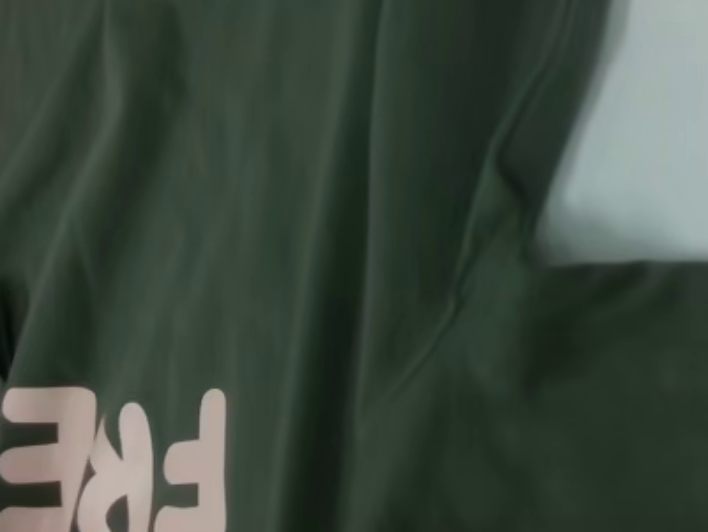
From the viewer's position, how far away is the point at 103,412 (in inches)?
14.04

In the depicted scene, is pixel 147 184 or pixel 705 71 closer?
pixel 705 71

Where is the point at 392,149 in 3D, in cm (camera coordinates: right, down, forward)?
(0.9, -2.9, 26.2)

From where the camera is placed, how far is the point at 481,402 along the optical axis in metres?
0.24

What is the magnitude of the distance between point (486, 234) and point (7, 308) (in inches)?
9.16

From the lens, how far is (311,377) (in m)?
0.28

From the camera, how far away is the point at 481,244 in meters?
0.25

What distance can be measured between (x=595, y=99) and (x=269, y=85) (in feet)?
0.38

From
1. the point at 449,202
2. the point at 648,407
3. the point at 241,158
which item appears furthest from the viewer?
the point at 241,158

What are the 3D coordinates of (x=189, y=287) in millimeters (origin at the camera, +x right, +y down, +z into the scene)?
(-50, 6, 334)

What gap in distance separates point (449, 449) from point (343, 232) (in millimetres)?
68

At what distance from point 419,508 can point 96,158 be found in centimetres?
19.1

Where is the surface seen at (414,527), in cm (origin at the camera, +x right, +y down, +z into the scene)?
(1.4, 6.2, 25.4)

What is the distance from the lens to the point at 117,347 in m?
0.36

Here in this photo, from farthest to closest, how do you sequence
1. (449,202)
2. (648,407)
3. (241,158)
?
(241,158)
(449,202)
(648,407)

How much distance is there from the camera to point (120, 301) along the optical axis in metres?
0.36

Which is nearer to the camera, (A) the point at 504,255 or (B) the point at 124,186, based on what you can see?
(A) the point at 504,255

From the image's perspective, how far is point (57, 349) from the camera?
14.73 inches

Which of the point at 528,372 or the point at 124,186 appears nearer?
the point at 528,372

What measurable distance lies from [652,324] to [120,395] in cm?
19.2

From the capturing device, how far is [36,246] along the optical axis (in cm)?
41.0

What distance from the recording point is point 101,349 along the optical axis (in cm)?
36.2

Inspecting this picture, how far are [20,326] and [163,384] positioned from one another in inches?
3.88
